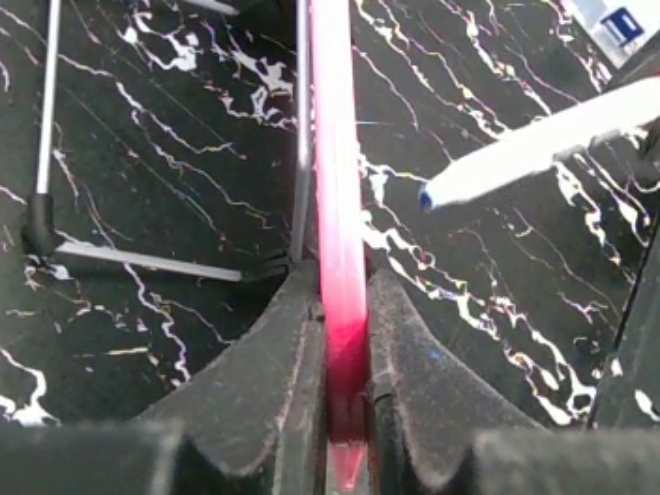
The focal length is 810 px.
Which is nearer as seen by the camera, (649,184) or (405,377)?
(405,377)

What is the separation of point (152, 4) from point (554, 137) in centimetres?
30.4

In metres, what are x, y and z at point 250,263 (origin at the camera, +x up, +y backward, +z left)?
(-0.007, -0.405, 0.039)

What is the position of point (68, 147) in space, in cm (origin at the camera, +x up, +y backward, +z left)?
(4.6, -37.3, 12.0)

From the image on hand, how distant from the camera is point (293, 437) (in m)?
0.074

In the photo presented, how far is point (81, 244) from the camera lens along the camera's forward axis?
0.360 metres

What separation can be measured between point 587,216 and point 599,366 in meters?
0.105

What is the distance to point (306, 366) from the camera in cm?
9.6

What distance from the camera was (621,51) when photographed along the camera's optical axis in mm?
622

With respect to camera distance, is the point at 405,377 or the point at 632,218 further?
the point at 632,218

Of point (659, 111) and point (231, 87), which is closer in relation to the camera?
point (659, 111)

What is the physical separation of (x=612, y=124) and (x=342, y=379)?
10.1 centimetres

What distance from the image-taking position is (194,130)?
0.411 metres

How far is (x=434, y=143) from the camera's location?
497 millimetres

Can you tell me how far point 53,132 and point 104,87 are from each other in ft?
0.118

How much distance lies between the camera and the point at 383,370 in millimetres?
93

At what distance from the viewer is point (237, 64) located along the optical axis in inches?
17.25
